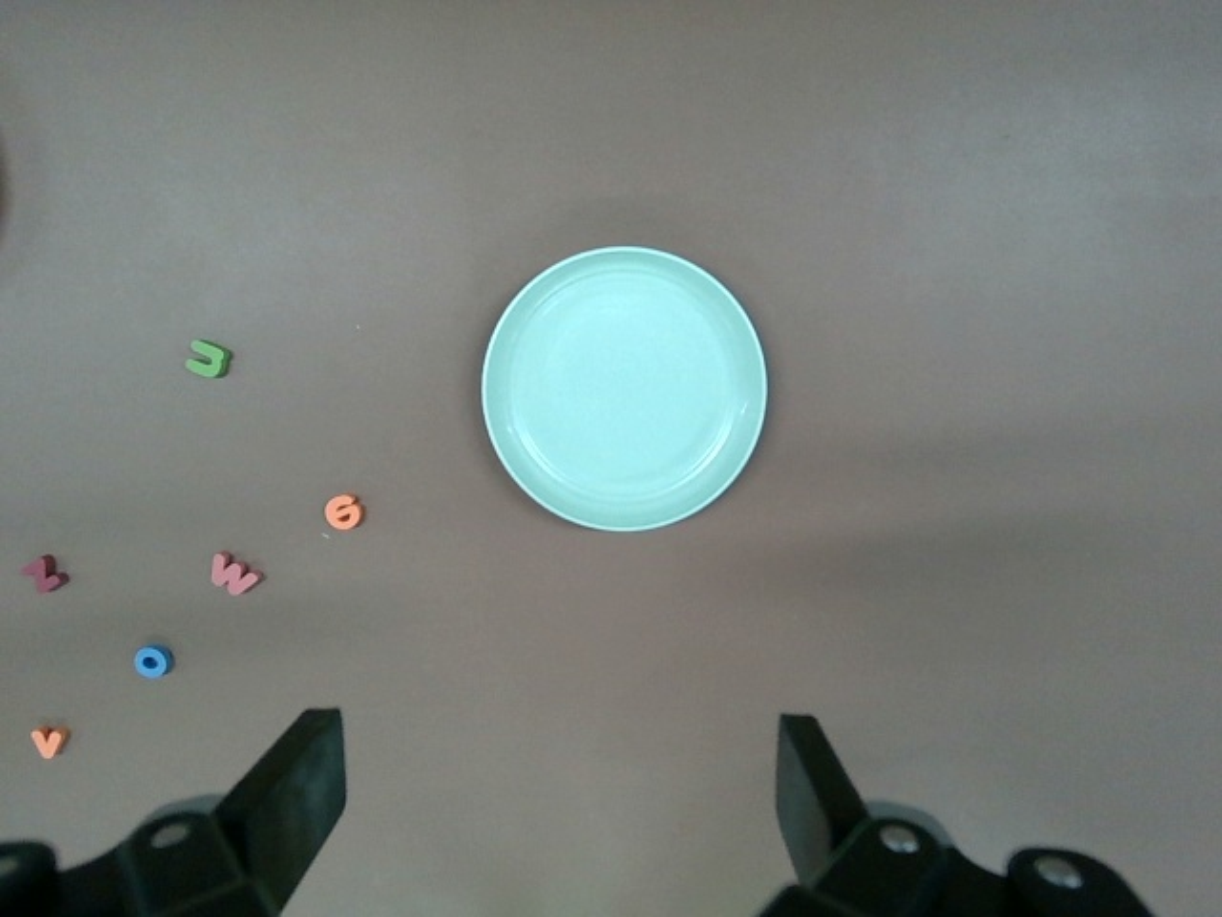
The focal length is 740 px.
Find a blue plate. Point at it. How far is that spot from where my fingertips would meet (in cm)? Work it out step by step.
Where the fingertips would meet: pixel (567, 730), depth ≈ 16.4 cm
Blue plate: pixel (625, 381), depth ≈ 53.4 cm
Ahead = object depth - fingertip depth = 53.4 - 16.4 = 37.0 cm
Right of the fingertips ≈ 1.8 cm
Down from the fingertips ≈ -11.8 cm
Straight-line distance = √(ahead² + right² + down²) = √(37.0² + 1.8² + (-11.8)²) = 38.9 cm
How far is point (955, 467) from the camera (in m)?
0.551
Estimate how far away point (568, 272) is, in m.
0.507
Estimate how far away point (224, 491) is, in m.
0.554
